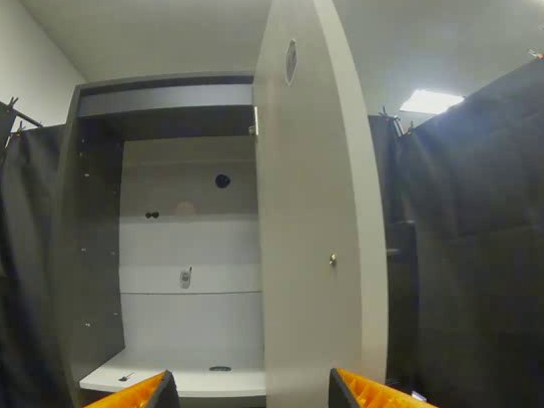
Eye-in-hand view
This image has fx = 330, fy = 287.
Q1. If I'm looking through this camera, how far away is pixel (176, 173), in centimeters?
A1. 33.5

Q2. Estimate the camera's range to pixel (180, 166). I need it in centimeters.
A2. 33.7

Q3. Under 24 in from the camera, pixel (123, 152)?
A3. yes

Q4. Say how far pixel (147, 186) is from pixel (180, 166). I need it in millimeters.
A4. 43

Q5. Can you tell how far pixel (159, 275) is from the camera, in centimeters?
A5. 30.8

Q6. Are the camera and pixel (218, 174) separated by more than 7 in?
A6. yes

